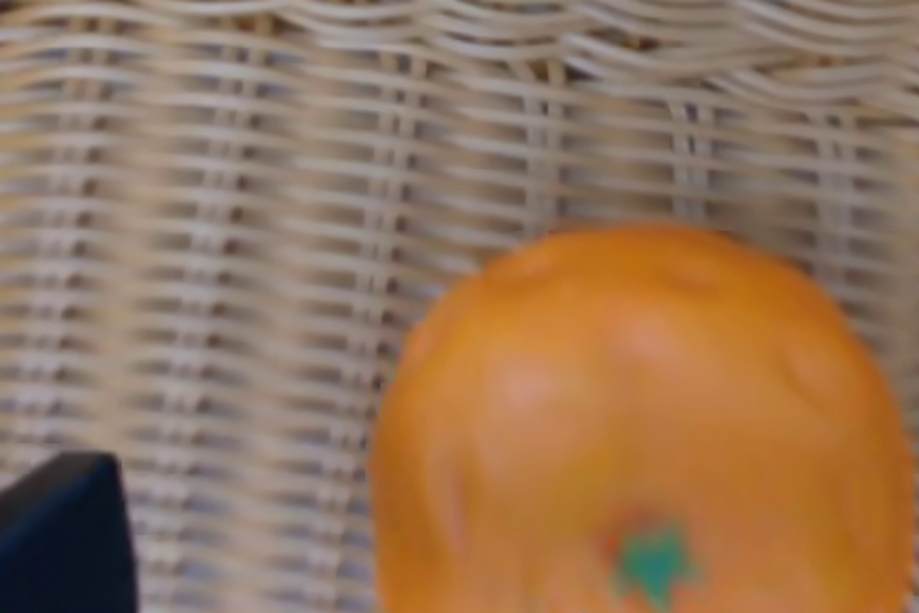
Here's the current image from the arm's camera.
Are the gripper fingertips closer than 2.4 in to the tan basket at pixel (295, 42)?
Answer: no
